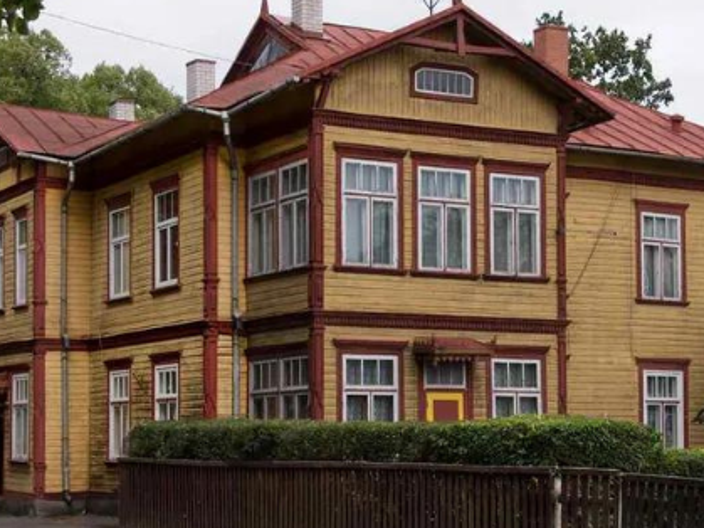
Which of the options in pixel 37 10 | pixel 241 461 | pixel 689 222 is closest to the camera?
pixel 37 10

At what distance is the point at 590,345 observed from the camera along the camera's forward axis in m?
29.8

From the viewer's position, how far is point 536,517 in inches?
675

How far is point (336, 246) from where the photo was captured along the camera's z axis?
83.6ft

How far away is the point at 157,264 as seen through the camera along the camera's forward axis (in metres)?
30.0

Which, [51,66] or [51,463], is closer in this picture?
[51,463]

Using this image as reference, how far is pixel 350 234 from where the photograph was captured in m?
25.8

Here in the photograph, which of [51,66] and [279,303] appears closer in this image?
[279,303]

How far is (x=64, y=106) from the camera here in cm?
5742

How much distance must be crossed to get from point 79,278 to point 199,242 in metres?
5.66

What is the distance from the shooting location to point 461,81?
27.0 m

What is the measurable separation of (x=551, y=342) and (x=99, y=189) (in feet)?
34.5

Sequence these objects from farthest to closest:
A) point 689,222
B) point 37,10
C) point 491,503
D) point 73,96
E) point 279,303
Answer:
point 73,96 > point 689,222 > point 279,303 > point 491,503 > point 37,10

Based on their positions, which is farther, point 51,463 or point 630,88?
point 630,88

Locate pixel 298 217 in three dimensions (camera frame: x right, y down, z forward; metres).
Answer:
(-0.89, -0.77, 26.24)

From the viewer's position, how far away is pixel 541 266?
90.2 feet

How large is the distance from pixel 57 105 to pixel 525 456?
4226 centimetres

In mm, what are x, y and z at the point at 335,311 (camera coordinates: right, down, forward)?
(-270, 771, 25384)

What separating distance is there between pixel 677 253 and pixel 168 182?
33.3 ft

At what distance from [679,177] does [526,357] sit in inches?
247

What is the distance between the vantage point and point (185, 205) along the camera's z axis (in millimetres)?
28780

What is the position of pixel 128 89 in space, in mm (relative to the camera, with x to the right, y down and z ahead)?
(-9211, -7169, 65121)

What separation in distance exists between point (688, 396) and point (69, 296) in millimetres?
12739
